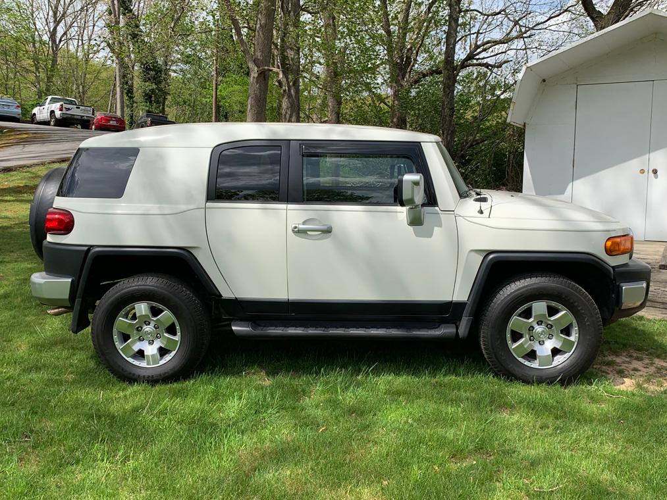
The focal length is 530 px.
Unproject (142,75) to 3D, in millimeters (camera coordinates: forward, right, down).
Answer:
(33844, -12254, -11218)

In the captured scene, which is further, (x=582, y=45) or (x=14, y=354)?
(x=582, y=45)

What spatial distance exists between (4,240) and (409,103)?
40.2 feet

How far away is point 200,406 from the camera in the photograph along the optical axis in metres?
3.62

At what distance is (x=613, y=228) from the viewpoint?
3.93 m

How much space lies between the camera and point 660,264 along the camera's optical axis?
611 cm

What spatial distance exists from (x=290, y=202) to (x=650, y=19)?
273 inches

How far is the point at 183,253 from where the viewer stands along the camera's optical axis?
3924 mm

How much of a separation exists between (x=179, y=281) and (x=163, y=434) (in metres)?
1.22

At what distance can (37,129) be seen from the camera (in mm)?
26438

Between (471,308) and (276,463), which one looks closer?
(276,463)

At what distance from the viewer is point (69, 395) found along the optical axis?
12.4 ft

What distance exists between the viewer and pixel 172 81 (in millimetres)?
40281

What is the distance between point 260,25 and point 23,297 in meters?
8.38

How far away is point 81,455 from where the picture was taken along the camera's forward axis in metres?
3.02

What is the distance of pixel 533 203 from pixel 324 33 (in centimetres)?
1243

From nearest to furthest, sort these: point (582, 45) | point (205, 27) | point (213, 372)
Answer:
1. point (213, 372)
2. point (582, 45)
3. point (205, 27)

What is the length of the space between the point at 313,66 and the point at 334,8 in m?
2.38

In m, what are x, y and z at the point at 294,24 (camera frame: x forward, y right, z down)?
(14.06, -1.04, -6.01)

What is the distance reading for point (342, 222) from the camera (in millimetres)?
3908

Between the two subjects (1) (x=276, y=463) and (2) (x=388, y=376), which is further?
(2) (x=388, y=376)

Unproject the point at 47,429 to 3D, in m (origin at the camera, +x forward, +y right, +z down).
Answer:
(3.31, -1.79, 1.13)

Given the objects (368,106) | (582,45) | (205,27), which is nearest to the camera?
(582,45)
